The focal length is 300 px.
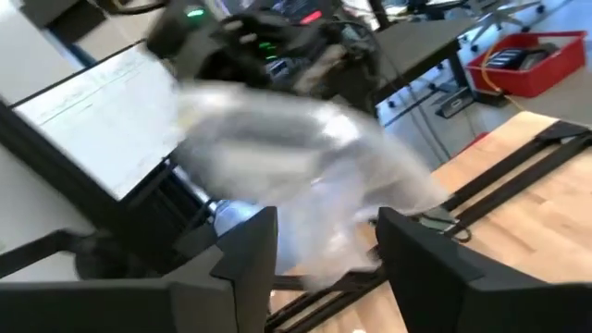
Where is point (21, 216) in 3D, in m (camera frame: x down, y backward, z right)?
(0.326, -1.950, -1.841)

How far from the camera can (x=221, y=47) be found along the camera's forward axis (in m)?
0.230

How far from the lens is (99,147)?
2.218 metres

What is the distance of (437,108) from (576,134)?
198.2 centimetres

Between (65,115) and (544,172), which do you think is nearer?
(544,172)

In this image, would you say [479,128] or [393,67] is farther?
[479,128]

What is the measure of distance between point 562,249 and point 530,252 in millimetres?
41

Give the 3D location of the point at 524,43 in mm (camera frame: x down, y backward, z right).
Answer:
(-920, -2206, 1659)

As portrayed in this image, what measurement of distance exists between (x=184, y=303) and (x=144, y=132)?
9.054 ft

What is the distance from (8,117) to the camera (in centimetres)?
37.4

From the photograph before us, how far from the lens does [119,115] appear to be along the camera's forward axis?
234.5 cm

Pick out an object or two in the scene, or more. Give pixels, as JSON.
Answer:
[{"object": "bag", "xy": [296, 157]}]

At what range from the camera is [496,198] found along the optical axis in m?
0.572

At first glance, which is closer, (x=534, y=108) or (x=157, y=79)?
(x=534, y=108)

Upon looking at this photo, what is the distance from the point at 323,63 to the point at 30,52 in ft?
9.796

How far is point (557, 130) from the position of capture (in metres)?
0.602

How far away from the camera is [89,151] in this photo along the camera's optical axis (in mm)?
2169

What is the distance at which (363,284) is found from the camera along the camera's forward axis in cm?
57.1
